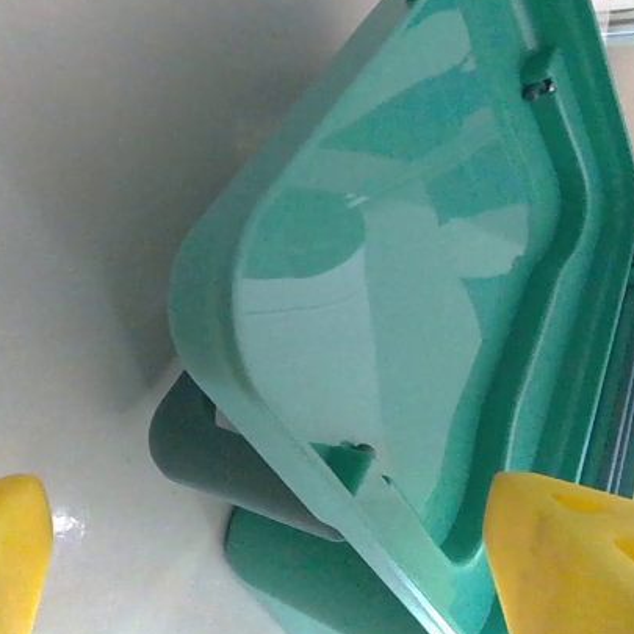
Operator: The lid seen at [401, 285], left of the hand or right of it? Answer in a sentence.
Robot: I'd say right.
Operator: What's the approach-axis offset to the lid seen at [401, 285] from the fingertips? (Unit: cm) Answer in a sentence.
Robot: I'd say 10 cm.
